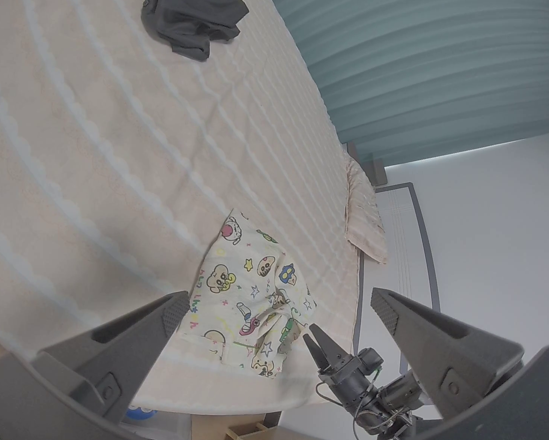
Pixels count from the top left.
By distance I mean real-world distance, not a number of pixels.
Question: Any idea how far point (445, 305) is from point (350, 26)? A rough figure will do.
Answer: That's roughly 177 cm.

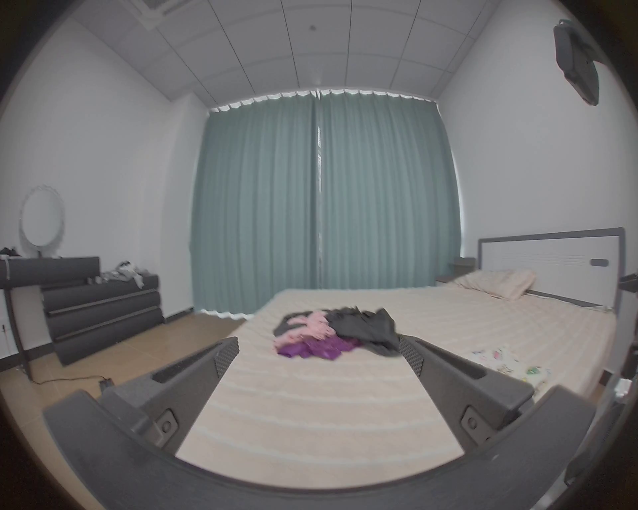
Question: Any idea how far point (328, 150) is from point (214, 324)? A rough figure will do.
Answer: That's roughly 227 cm.

